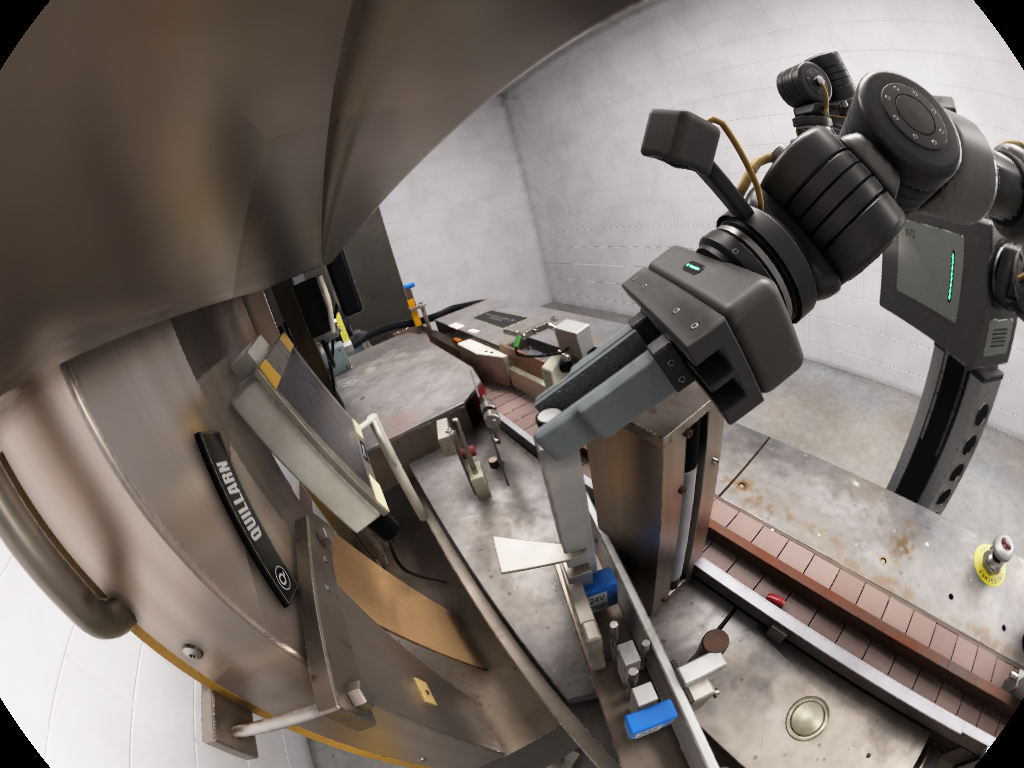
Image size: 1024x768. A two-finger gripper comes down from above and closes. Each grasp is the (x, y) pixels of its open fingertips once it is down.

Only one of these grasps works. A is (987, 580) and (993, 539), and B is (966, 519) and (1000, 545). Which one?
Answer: A

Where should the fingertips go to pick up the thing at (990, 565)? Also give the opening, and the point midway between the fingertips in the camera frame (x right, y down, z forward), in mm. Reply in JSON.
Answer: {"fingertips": [[975, 547], [1009, 573]], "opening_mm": 74, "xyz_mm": [556, 204, 93]}

